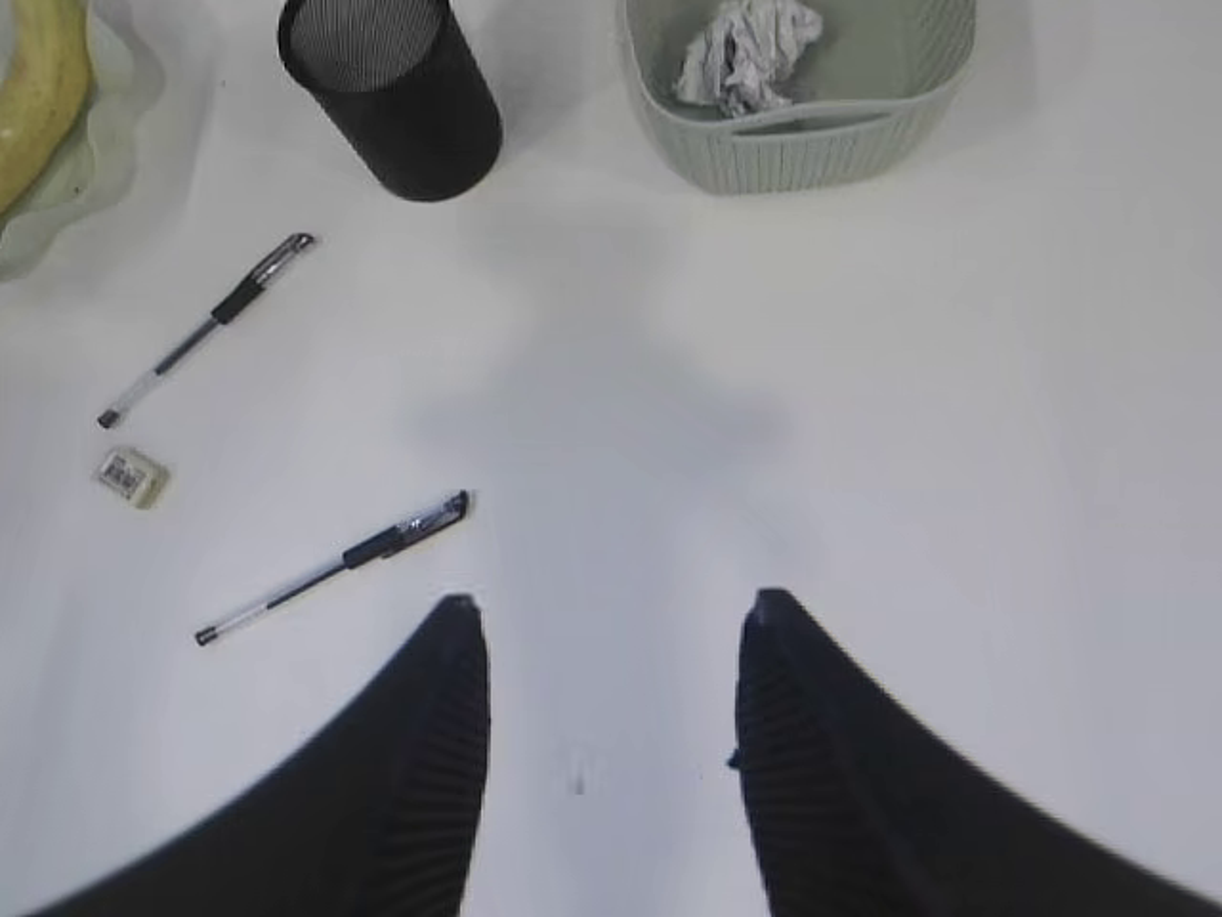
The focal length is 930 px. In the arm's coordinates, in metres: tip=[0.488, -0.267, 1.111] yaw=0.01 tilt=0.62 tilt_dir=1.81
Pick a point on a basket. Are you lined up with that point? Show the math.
Basket: at (881, 77)
Spot straight below the gripper: (704, 592)
Offset right in the picture ≈ 0.098 m
Offset up in the picture ≈ 0.265 m
Picture right, in the arm's axes = (cos(yaw), sin(yaw)) = (cos(0.01), sin(0.01)) = (1.000, 0.010)
Picture up, in the arm's axes = (-sin(yaw), cos(yaw)) = (-0.010, 1.000)
Move = offset right × picture right + offset up × picture up = 0.098 × (1.000, 0.010) + 0.265 × (-0.010, 1.000) = (0.095, 0.266) m
Goal = tip + move = (0.488, -0.267) + (0.095, 0.266) = (0.583, -0.001) m
Distance to move = √(0.095² + 0.266²) = 0.282 m
Lined up (within 0.02 m)? 0.282 ≥ 0.02, so no
